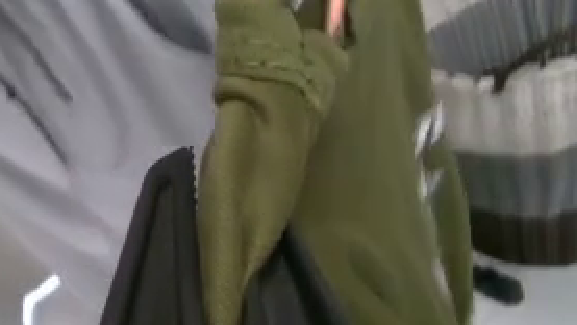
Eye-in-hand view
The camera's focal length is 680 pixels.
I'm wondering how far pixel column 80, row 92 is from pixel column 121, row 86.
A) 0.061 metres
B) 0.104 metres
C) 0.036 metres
C
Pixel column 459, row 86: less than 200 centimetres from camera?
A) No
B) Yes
B
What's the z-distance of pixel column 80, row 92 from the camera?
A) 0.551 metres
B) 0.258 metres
A
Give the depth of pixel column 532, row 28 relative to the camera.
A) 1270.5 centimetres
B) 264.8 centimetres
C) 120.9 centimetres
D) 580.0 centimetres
C
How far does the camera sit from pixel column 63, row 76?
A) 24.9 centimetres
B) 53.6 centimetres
B
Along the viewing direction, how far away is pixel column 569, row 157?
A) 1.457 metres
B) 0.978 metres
B
